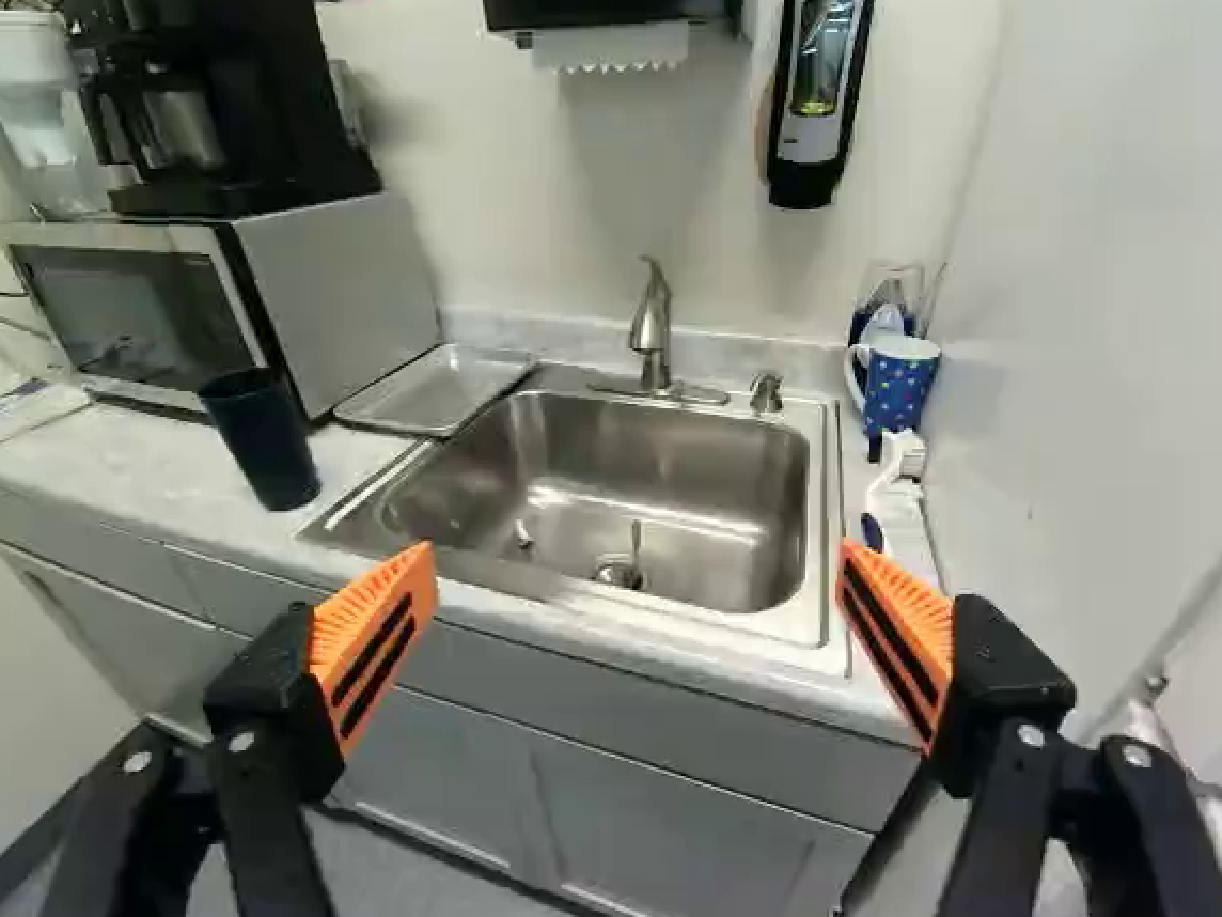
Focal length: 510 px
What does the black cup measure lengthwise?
about 17.5 cm

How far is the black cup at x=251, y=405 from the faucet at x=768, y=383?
about 71.5 cm

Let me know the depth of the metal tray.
about 88.1 cm

